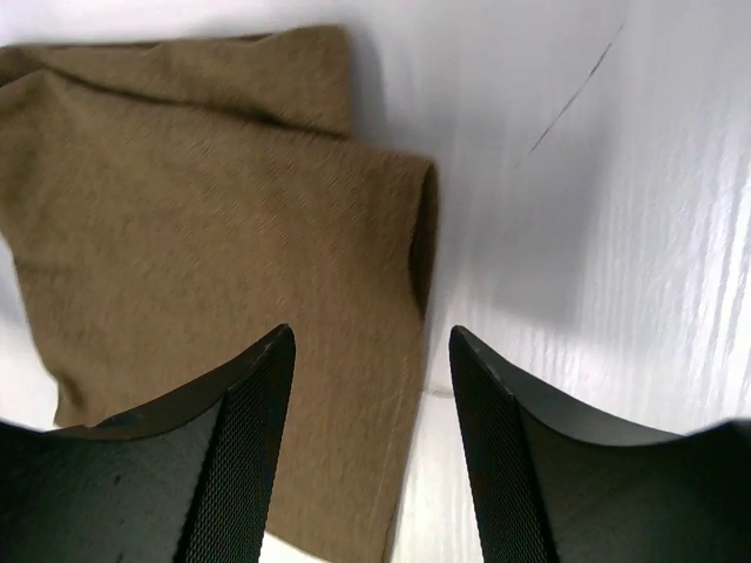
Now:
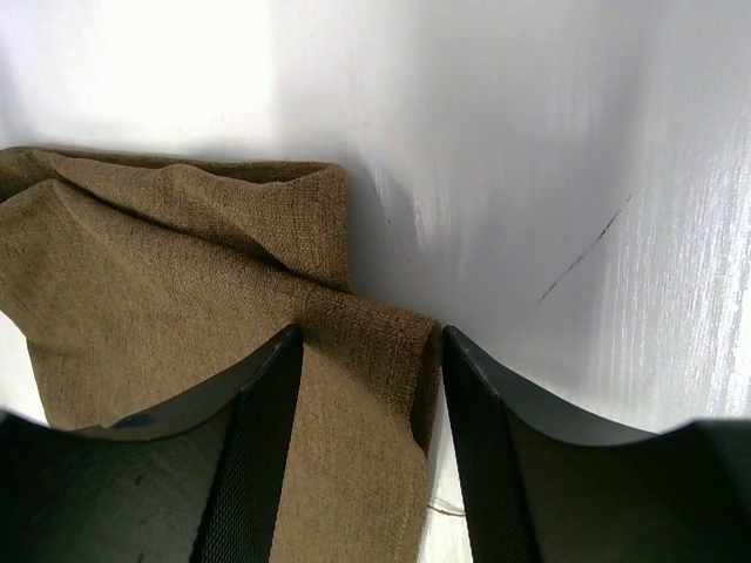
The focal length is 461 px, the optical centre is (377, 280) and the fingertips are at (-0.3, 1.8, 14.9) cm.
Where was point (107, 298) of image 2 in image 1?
[100, 205]
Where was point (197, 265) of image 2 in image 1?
[196, 130]
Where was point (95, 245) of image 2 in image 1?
[89, 144]
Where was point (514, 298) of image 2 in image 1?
[509, 147]
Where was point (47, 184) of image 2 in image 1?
[39, 76]
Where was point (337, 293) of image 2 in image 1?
[336, 140]
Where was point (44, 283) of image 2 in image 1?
[34, 189]
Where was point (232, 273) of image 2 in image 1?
[232, 133]
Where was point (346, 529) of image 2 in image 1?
[339, 426]
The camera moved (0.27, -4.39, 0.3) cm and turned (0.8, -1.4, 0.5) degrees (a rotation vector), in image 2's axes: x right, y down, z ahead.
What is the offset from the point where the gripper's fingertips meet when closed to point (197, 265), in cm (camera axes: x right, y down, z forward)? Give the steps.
In image 1: (196, 130)
Lens distortion: small
Without the rotation = (196, 130) rotated by (-0.8, 1.4, -0.5) degrees = (208, 140)
Shift in y = 140 - 265 = -125 px
Pixels from centre = 140 - 280 = -140 px
Depth = (focal length * move down - pixels from centre * move ahead) / shift = (461 * (-4.39) - (-140) * 0.3) / (-125) = (-2023.79 - (-42)) / (-125) = -1981.79 / (-125) = 15.9 cm
Right of the camera = (x - centre x) * depth / focal length = (197 - 377) * 15.9 / 461 = -6.2 cm
Down from the camera = (y - centre y) * depth / focal length = (265 - 280) * 15.9 / 461 = -0.5 cm
From the fingertips = (right, down, depth) - fingertips = (-6.2, -0.5, 15.9) - (-0.3, 1.8, 14.9) = (-5.9, -2.3, 1.0) cm
Would closing now pinch that exact spot? no
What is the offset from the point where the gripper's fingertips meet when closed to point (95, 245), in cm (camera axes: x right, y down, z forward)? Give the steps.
In image 1: (89, 144)
Lens distortion: small
Without the rotation = (89, 144) rotated by (-0.8, 1.4, -0.5) degrees = (104, 155)
Shift in y = 155 - 245 = -90 px
Pixels from centre = 155 - 280 = -125 px
Depth = (focal length * move down - pixels from centre * move ahead) / shift = (461 * (-4.39) - (-125) * 0.3) / (-90) = (-2023.79 - (-37.5)) / (-90) = -1986.29 / (-90) = 22.1 cm
Right of the camera = (x - centre x) * depth / focal length = (95 - 377) * 22.1 / 461 = -13.5 cm
Down from the camera = (y - centre y) * depth / focal length = (245 - 280) * 22.1 / 461 = -1.7 cm
From the fingertips = (right, down, depth) - fingertips = (-13.5, -1.7, 22.1) - (-0.3, 1.8, 14.9) = (-13.2, -3.5, 7.2) cm
Would closing now pinch that exact spot? no
